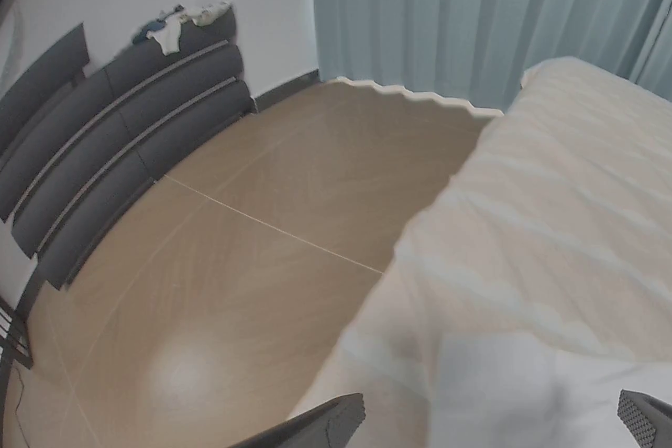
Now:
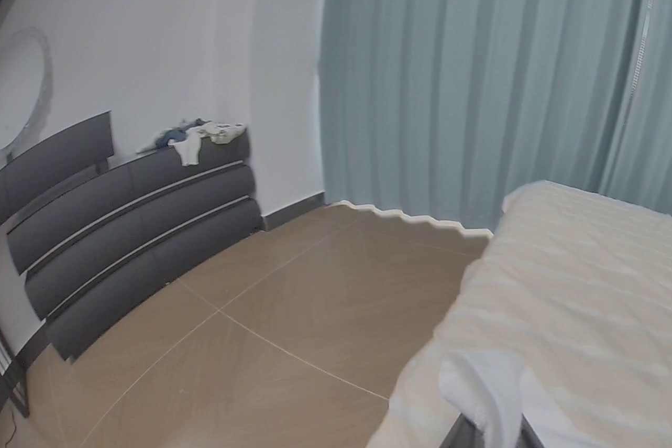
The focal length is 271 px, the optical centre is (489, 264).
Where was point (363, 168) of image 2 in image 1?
[362, 39]
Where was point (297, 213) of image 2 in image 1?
[290, 93]
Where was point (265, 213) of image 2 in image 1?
[254, 94]
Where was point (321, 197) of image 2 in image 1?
[316, 75]
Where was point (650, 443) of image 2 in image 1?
out of view
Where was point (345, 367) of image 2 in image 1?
[343, 244]
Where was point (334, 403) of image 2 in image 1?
[331, 281]
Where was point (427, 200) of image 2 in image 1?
[434, 76]
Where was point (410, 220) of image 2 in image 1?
[413, 97]
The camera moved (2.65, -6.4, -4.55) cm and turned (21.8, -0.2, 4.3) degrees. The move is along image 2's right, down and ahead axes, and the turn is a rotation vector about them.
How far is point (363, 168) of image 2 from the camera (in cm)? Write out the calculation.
Match in image 1: (362, 39)
Lens distortion: too large to triangulate
Estimated depth ≈ 145.5 cm
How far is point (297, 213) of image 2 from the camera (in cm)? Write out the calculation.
Match in image 1: (290, 93)
Lens distortion: too large to triangulate
Estimated depth ≈ 141.0 cm
